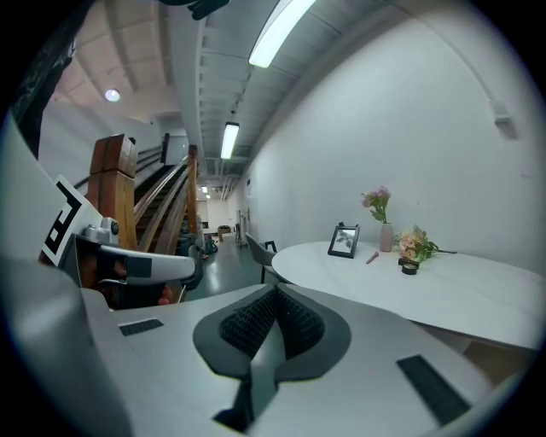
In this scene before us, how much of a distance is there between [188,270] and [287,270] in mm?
378

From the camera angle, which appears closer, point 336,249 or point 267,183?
point 336,249

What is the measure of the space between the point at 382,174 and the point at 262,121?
2.281 m

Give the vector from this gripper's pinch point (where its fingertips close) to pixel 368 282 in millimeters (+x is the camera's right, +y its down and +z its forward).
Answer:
(268, 128, 193)

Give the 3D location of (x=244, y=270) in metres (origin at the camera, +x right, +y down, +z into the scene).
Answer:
(-0.572, 0.948, 2.198)

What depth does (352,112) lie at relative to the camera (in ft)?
2.233

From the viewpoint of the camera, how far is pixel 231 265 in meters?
2.429

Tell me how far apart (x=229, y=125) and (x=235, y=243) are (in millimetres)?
3599

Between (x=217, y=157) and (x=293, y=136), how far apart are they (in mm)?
2403

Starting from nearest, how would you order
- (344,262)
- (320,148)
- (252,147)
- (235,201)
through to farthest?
(344,262) < (320,148) < (252,147) < (235,201)

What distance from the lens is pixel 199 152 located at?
245.2 centimetres

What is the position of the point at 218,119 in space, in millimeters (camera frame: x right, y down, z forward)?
(-1004, -1743, 1824)

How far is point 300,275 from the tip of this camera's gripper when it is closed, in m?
0.330

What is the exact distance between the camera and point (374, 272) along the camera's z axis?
341 mm

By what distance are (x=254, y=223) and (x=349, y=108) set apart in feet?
8.744

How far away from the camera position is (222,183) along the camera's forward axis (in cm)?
403.3

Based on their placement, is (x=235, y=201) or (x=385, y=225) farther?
(x=235, y=201)

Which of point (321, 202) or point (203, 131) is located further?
point (203, 131)

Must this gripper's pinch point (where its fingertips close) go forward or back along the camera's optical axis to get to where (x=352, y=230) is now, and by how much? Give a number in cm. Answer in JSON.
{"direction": "forward", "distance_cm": 45.0}

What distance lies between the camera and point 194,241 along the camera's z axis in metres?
1.726

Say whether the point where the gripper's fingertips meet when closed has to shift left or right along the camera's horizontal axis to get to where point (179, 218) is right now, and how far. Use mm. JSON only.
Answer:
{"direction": "left", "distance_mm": 1407}

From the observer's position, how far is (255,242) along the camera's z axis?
3.556 feet

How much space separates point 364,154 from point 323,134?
44.9 centimetres

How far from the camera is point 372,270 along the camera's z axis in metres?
0.359

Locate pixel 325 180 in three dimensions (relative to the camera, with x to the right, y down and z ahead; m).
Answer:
(0.411, -0.317, 1.016)

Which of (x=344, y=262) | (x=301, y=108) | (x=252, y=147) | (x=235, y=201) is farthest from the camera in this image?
(x=235, y=201)

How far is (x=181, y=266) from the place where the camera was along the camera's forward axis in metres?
0.104
